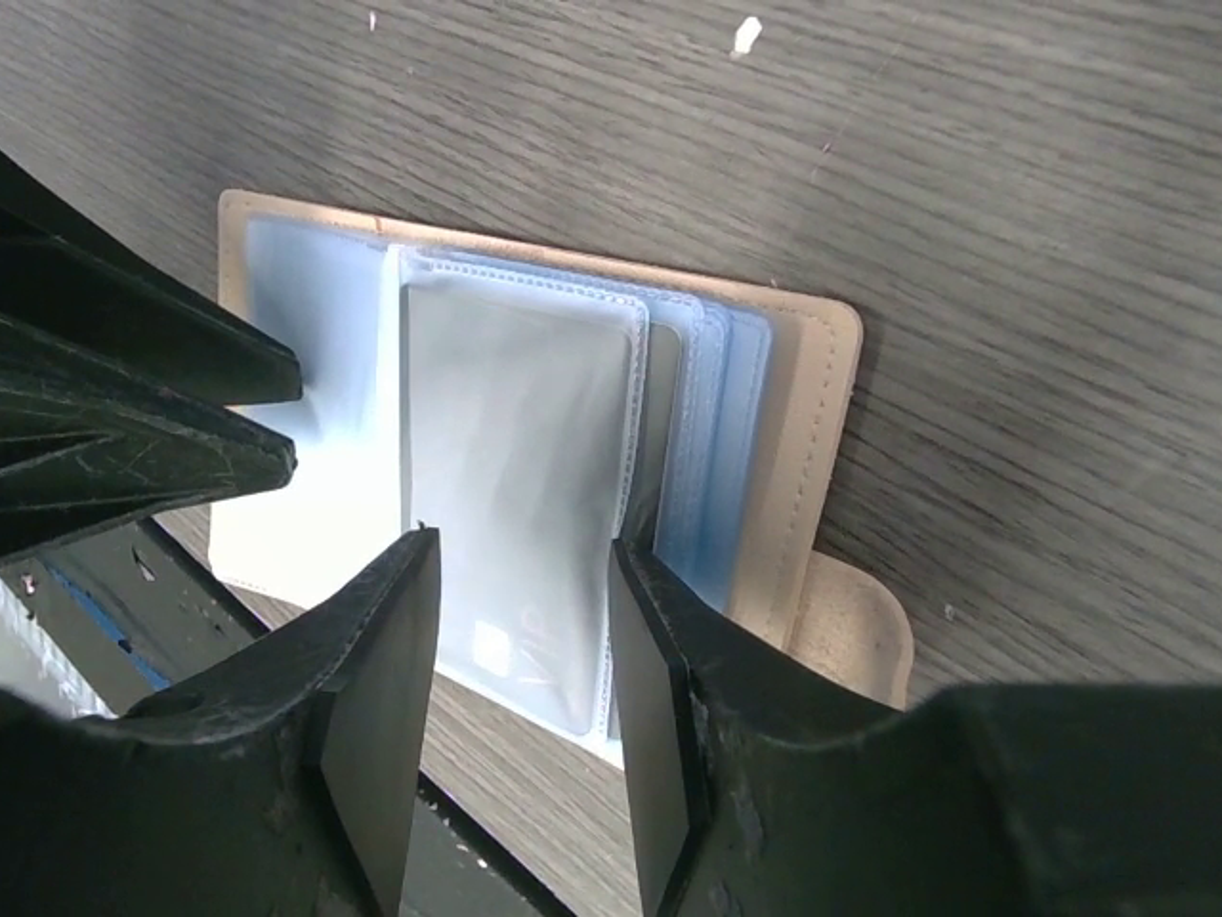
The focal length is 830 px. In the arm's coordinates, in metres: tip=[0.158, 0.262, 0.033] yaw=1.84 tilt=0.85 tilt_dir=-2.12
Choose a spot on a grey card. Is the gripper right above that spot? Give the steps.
Grey card: pixel (522, 411)
Spot straight below the gripper: (565, 530)
Offset right in the image: about -0.011 m
Offset up in the image: about 0.022 m
Image right, in the arm's axes = (cos(yaw), sin(yaw)) = (cos(1.84), sin(1.84)) = (-0.266, 0.964)
Image up, in the arm's axes = (-sin(yaw), cos(yaw)) = (-0.964, -0.266)
Move = offset right * image right + offset up * image up = -0.011 * (-0.266, 0.964) + 0.022 * (-0.964, -0.266) = (-0.018, -0.016) m
Goal = tip + move = (0.158, 0.262) + (-0.018, -0.016) = (0.140, 0.246) m
Distance to move = sqrt((-0.018)^2 + (-0.016)^2) = 0.024 m
Lined up (within 0.02 m)? 0.024 >= 0.02, so no
